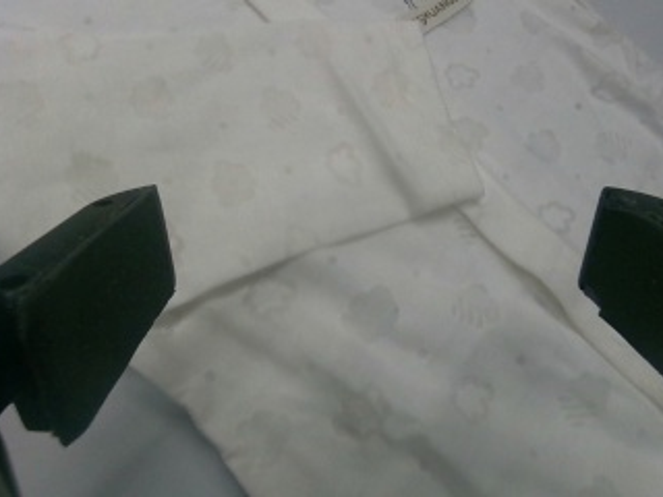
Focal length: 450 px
Query: Give the depth of pixel [342, 425] relative to the camera.
Result: 0.131 m
Query: Can you estimate how far pixel [402, 425] is from pixel [166, 458]?
Result: 0.067 m
Query: Need the farther of pixel [645, 77] and pixel [166, 458] from the camera.
Result: pixel [645, 77]
Query: How far is pixel [280, 152] from where the picture was taken?
Result: 0.159 m
Query: When you look at this picture and think about how far things are from the camera, which would you say is nearer, pixel [516, 247] or pixel [402, 425]?
Result: pixel [402, 425]
Query: From this vantage point, how far off is pixel [301, 437]?
Result: 0.128 m
